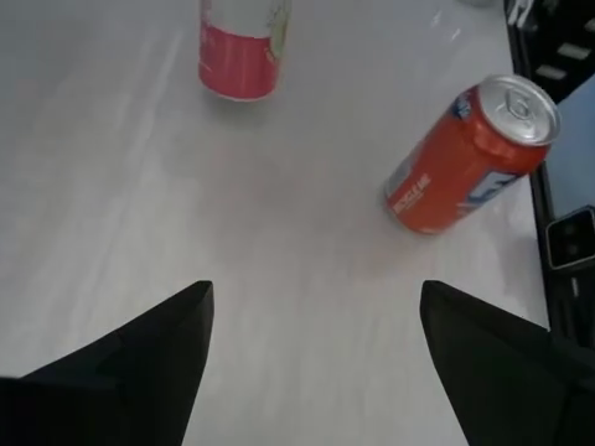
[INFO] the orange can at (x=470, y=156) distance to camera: 9.6 inches
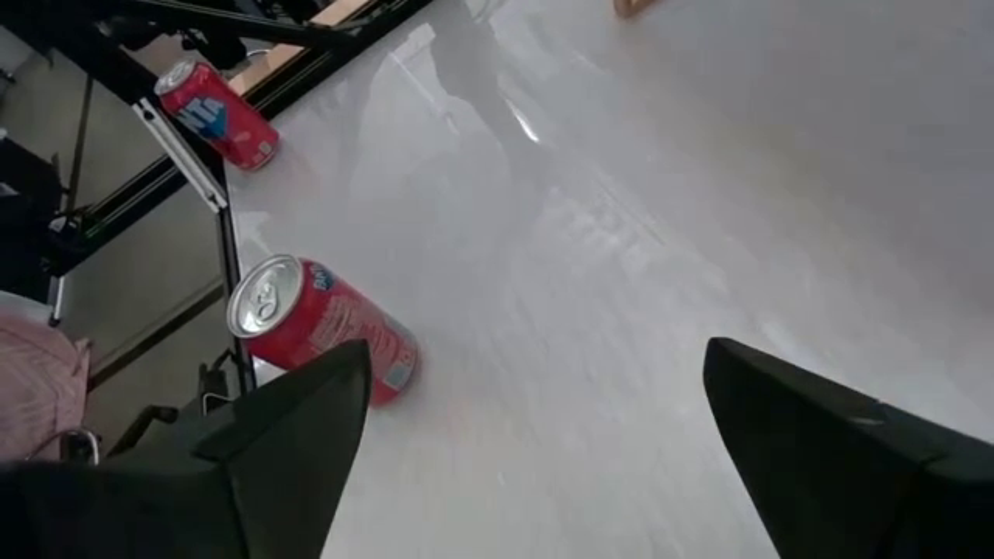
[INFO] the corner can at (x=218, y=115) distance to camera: 21.6 inches
